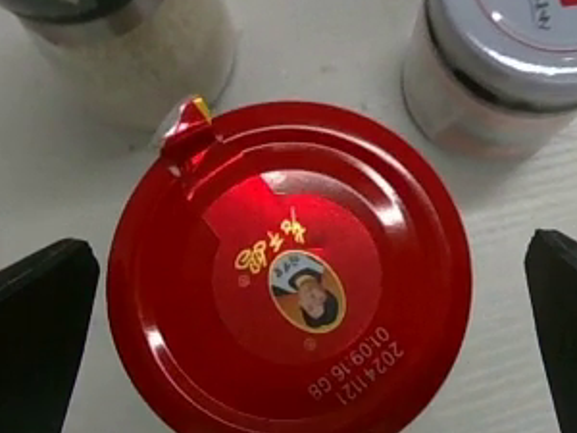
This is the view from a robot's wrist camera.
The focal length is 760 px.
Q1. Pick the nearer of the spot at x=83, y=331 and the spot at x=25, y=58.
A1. The spot at x=83, y=331

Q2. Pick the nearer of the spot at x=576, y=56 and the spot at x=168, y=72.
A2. The spot at x=576, y=56

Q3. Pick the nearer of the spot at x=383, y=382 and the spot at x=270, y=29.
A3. The spot at x=383, y=382

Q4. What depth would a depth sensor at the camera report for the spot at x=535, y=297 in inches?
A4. 5.7 inches

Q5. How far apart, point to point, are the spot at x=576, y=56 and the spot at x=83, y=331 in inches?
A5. 5.1 inches

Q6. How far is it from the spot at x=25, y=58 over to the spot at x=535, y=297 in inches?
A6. 8.6 inches

